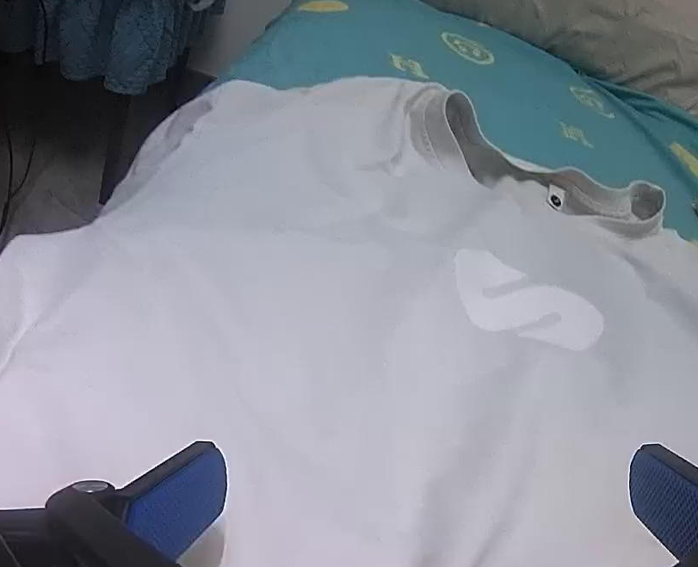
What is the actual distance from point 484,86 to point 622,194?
0.277 metres

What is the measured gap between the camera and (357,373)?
0.271 m

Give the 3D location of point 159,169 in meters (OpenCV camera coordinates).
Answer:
(-0.118, -0.069, 0.379)

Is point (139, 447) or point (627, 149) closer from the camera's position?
point (139, 447)

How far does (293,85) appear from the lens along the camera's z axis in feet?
1.703

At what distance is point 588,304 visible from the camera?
360 millimetres

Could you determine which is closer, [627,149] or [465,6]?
[627,149]

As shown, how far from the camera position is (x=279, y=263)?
317 millimetres

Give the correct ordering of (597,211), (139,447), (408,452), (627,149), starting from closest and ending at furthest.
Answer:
(139,447), (408,452), (597,211), (627,149)

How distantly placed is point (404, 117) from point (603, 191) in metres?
0.170

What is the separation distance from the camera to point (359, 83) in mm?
474

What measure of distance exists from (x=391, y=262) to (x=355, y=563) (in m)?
0.181

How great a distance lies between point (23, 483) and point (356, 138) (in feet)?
1.065

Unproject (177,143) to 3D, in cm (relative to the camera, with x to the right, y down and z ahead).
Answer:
(-11.6, -9.3, 41.4)

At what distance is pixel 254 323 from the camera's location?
278mm

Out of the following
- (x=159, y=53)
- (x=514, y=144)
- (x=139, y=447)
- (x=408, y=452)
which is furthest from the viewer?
(x=159, y=53)

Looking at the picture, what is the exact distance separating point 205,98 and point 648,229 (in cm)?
34.8

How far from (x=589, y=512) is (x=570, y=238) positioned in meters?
0.227

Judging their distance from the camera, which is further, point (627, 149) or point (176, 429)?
point (627, 149)

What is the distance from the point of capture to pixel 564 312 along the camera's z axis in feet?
1.147

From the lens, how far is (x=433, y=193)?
0.427m

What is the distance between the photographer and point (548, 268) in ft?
1.260

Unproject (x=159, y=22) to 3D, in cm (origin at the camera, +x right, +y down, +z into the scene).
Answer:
(-26.5, -35.2, 79.7)
